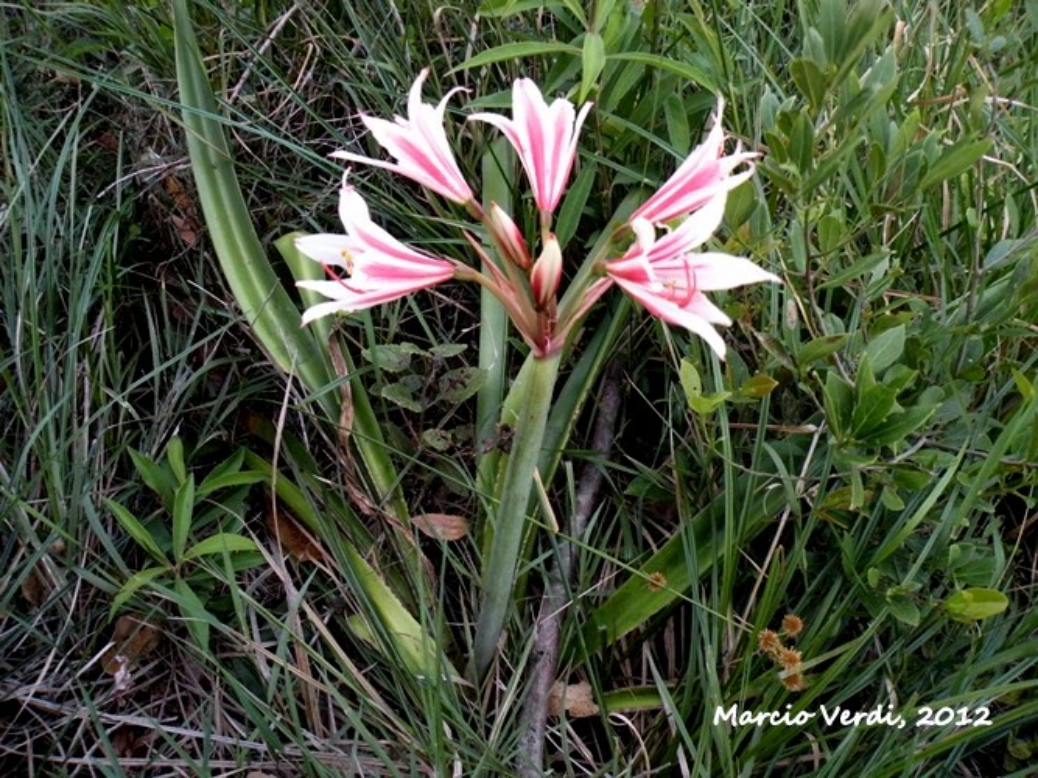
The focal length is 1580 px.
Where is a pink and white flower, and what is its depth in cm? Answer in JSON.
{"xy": [683, 273], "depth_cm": 113.2}
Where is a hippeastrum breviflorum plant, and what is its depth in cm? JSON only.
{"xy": [534, 280], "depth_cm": 114.9}
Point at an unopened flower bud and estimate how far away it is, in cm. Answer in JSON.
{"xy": [547, 273], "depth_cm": 113.4}
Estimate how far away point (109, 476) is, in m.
1.545
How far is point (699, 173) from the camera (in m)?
1.169
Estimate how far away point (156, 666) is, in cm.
148.9
